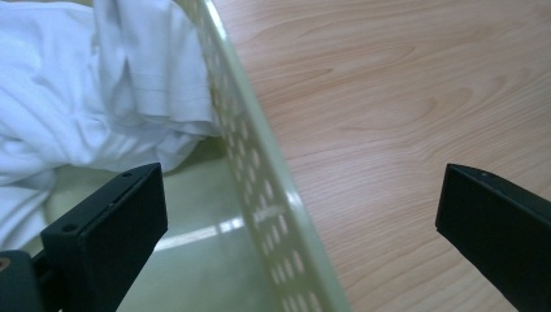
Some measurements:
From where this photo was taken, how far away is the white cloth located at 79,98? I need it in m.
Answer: 0.165 m
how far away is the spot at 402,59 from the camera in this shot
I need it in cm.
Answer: 26.8 cm
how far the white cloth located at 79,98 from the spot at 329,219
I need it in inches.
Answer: 6.7 in
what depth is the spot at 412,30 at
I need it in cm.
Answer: 29.1 cm
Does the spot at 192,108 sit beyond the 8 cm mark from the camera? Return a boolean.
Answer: true
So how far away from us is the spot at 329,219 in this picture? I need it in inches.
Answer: 7.3 in
